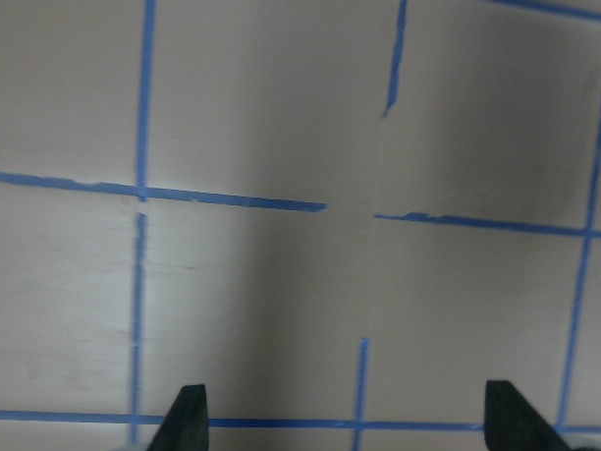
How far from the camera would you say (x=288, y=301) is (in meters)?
0.48

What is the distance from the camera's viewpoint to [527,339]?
519 millimetres

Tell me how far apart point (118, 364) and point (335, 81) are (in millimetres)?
365

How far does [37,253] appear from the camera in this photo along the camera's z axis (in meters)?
0.45

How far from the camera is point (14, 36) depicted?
425mm

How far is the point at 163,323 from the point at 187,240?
0.297 ft

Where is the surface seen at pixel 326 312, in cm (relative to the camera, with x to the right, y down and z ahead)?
(2.8, 9.4, 48.9)

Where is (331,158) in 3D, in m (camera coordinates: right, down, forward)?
(0.032, -0.069, 0.471)

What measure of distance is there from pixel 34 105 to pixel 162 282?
0.677 ft

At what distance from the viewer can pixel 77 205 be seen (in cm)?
44.9

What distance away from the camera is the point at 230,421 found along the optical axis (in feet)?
1.61

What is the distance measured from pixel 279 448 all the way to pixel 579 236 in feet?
1.36

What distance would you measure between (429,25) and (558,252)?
28.8 cm

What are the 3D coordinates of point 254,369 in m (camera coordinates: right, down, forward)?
(-0.049, 0.155, 0.487)

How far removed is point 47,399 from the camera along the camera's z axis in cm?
46.8

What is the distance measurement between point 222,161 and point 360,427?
330mm

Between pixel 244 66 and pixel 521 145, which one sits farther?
pixel 521 145

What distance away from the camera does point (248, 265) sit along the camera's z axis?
18.65 inches

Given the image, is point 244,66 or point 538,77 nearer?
point 244,66

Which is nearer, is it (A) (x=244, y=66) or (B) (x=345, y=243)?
(A) (x=244, y=66)

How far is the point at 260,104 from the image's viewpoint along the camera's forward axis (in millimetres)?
457
